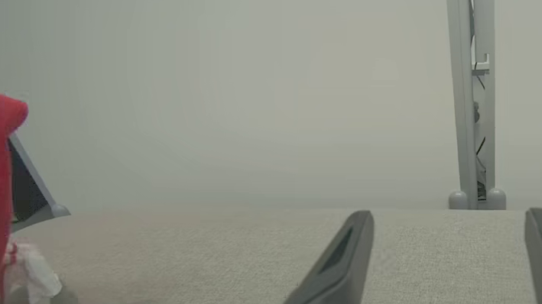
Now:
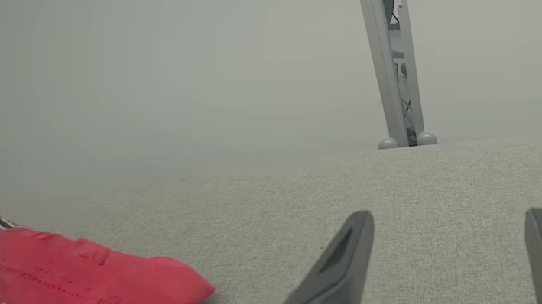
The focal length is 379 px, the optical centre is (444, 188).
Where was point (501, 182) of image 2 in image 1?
out of view
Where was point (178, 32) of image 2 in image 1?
[285, 80]
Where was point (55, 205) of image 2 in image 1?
[169, 232]
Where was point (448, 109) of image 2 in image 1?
[521, 168]
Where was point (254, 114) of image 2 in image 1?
[339, 157]
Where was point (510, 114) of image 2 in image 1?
out of view
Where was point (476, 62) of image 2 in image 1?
out of view
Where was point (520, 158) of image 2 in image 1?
out of view
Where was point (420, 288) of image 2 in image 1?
out of view
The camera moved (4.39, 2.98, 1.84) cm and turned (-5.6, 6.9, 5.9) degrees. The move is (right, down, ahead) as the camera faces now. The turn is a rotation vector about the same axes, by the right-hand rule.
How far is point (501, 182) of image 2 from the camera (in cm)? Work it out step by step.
Same point in image 1: out of view, so can't triangulate
Depth ≈ 34.7 cm
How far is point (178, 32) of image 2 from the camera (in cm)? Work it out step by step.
Same point in image 1: (285, 80)
Lens distortion: too large to triangulate
Depth ≈ 61.7 cm
